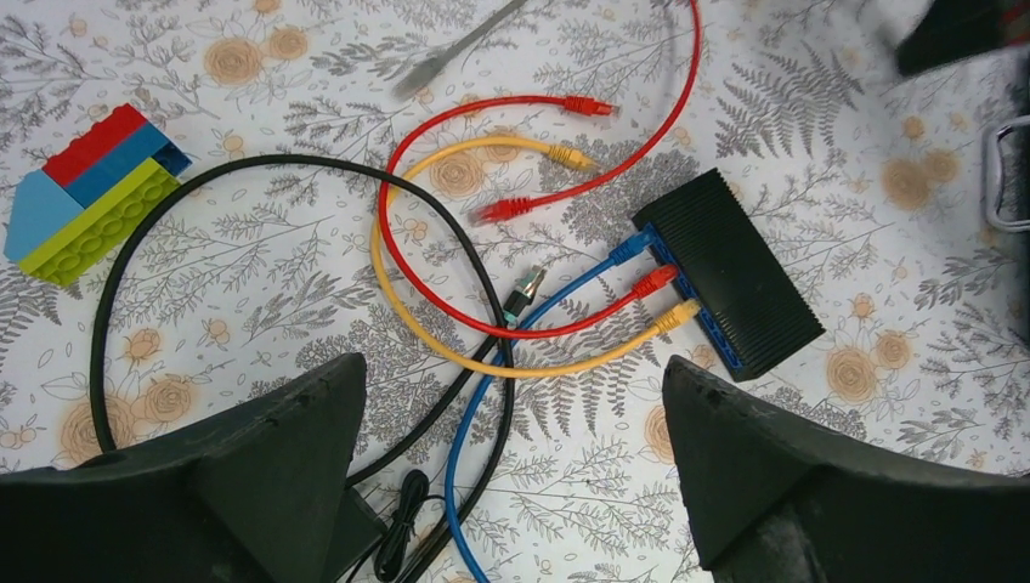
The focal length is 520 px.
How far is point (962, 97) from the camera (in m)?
0.453
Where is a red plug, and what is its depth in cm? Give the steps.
Pixel: (656, 279)
Opposite edges: (634, 294), (675, 267)
Span in the image = √((675 - 634)² + (294 - 267)²) = 49 px
True span ≈ 3.4 cm
Distance = focal length × true span / span in the image = 520 × 3.4 / 49 = 36.1 cm
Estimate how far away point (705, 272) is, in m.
0.358
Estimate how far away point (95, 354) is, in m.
0.319
